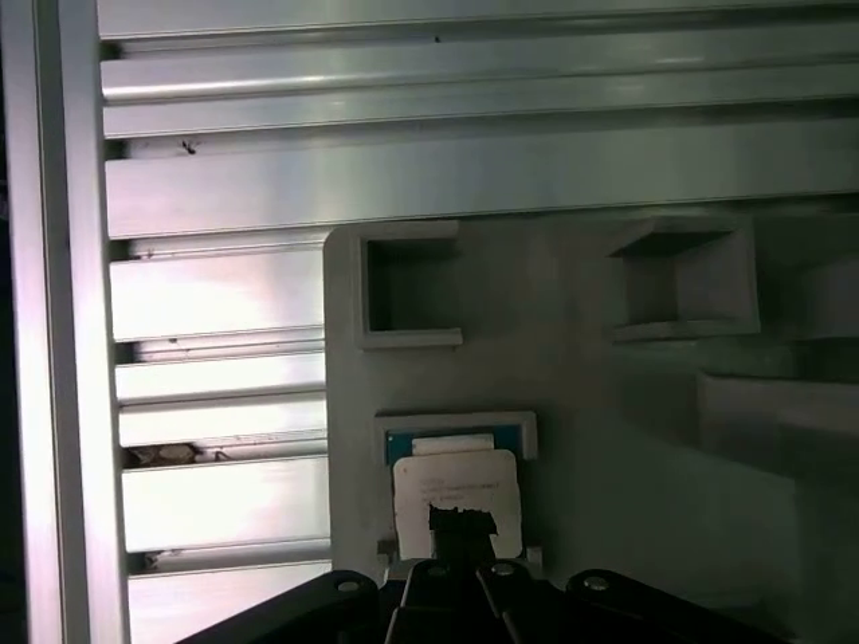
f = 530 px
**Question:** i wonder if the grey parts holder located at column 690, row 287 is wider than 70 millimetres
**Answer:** No.

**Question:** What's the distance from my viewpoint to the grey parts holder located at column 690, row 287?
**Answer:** It's roughly 193 millimetres from the lens.

